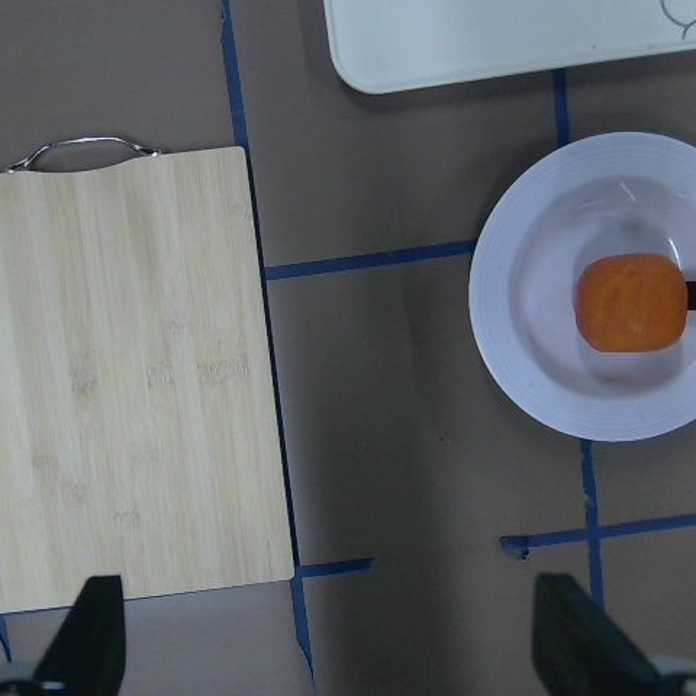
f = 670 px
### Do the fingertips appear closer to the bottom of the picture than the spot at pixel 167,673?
no

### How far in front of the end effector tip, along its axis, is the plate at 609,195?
13.8 inches

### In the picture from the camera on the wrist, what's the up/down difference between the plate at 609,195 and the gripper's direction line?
up: 5.2 inches

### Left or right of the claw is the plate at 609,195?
right

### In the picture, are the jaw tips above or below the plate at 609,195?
below

